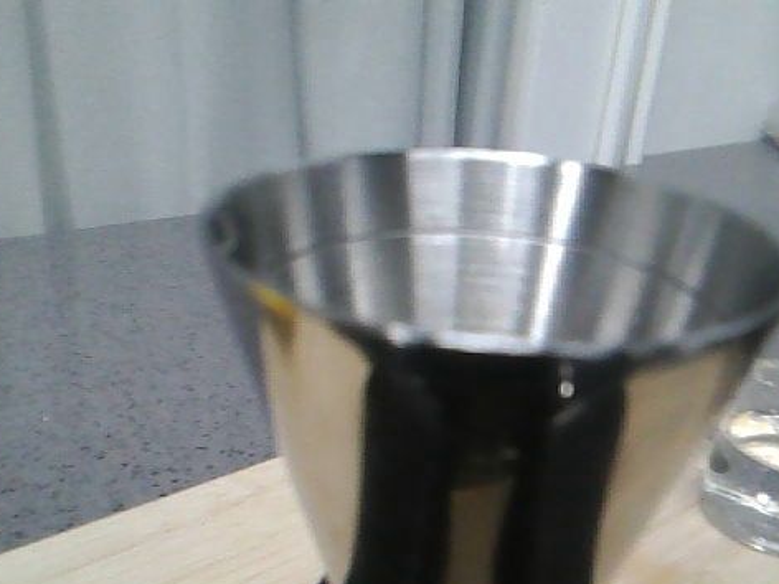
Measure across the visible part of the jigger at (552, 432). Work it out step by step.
Physical span ≈ 3.6 cm
Opposite edges: (304, 506), (738, 378)
Span in pixels = √((738 − 304)² + (506 − 378)²) = 452 px
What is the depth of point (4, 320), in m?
0.381
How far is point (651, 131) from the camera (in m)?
0.893
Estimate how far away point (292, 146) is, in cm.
60.9
